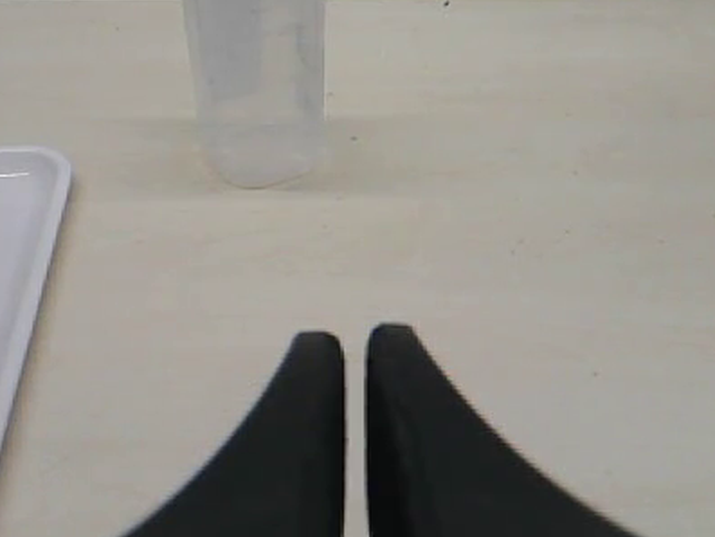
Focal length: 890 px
depth of the spot at pixel (150, 449)
[A] 18.7 cm [B] 35.5 cm
=> [B]
From where the camera stands, is the spot at pixel (348, 22) or the spot at pixel (99, 363) closer?
[A] the spot at pixel (99, 363) [B] the spot at pixel (348, 22)
=> [A]
What's the distance from my viewpoint to the spot at pixel (663, 36)?
[A] 128.5 cm [B] 65.7 cm
=> [B]
Between the spot at pixel (533, 226) and the spot at pixel (346, 101), what's closest to the camera?
[A] the spot at pixel (346, 101) [B] the spot at pixel (533, 226)
=> [B]
Quick sanity check: the spot at pixel (54, 163) more than 30 cm out from the camera?
[A] No [B] Yes
=> [B]
Report the point-to-point distance between the spot at pixel (346, 101) and the spot at pixel (533, 226).
[A] 3.7 cm [B] 1.8 cm [C] 7.9 cm [D] 16.6 cm
=> [D]
